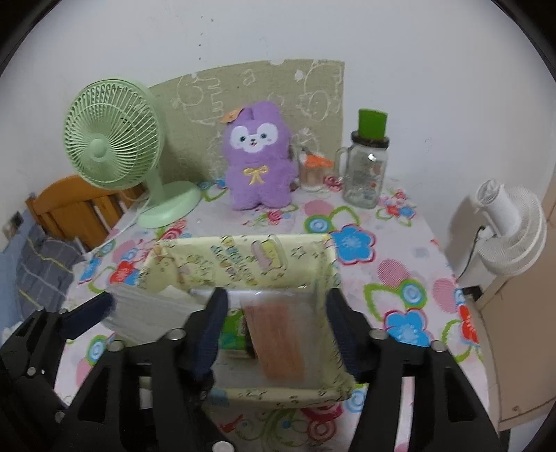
* **range to the spot at (277, 199) (cm):** 39.8
* **distance the spot at (304, 86) to the spot at (287, 354) (cm):** 46.6
* **closer to viewer the spot at (304, 86) vs the spot at (238, 399):** spot at (238, 399)
